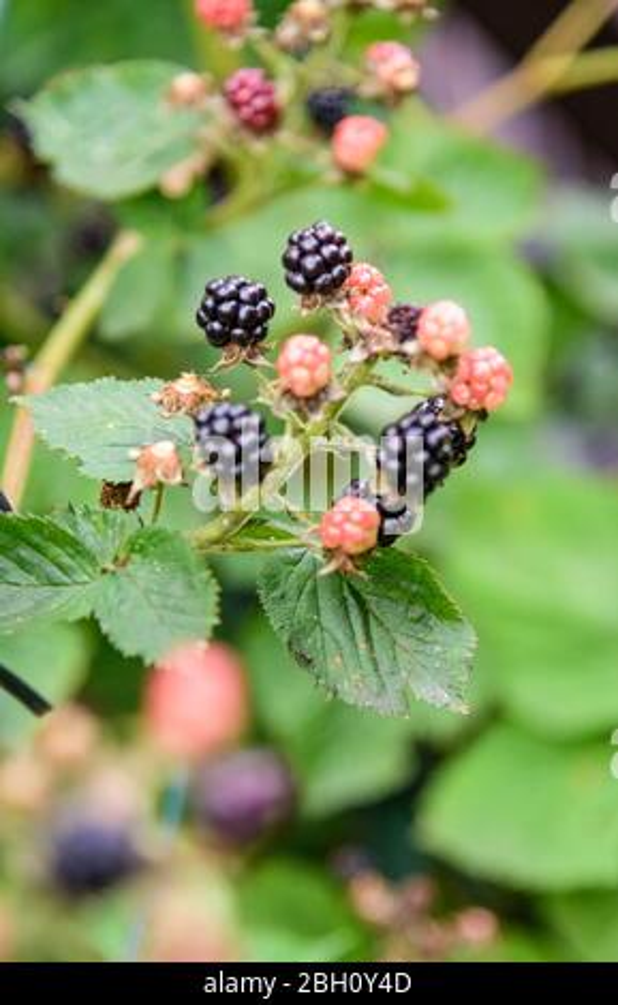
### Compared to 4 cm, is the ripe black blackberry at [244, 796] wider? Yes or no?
No

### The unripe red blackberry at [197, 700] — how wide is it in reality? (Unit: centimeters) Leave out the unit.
1.7

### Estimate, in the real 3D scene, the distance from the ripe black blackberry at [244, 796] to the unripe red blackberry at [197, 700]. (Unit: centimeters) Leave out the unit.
3.3

